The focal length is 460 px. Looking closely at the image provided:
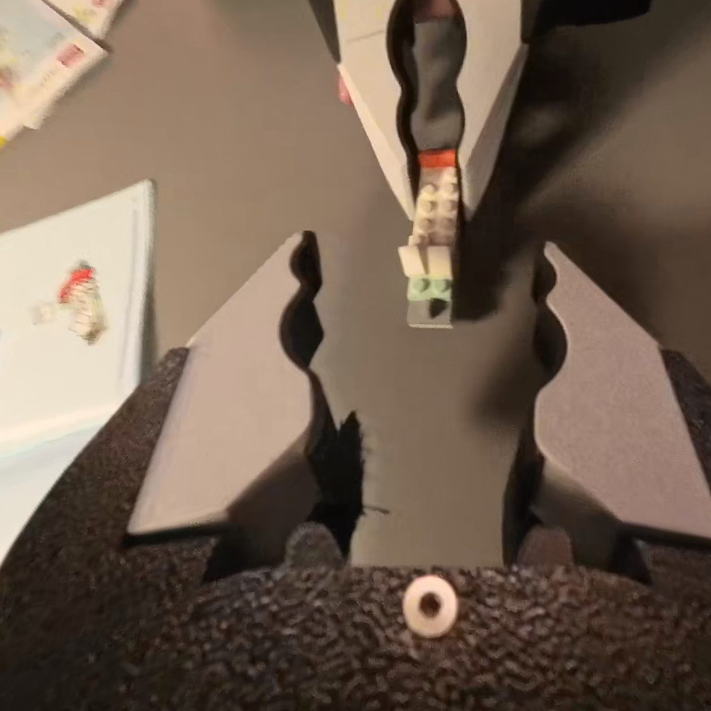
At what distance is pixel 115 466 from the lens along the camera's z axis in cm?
7.8

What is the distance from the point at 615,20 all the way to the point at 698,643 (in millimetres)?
247

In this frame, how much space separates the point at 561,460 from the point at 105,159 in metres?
0.299

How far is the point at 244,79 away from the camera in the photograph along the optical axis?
0.840 feet

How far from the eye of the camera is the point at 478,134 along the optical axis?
0.149 metres

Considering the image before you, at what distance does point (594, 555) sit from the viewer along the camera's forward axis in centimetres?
6.7

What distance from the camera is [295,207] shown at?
8.52 inches

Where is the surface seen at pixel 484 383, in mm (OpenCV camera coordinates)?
(48, 9, 163)

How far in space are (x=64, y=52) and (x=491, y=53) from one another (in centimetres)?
31.6

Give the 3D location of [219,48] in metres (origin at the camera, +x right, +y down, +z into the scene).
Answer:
(-0.081, -0.190, 0.272)

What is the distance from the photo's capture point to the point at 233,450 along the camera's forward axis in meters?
0.078

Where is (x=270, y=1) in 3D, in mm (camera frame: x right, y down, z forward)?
(-51, -224, 270)

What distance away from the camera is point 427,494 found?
16.1 centimetres

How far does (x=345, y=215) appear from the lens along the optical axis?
0.672ft

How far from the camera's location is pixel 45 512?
7.3 cm

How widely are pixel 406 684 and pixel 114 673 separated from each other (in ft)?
0.094
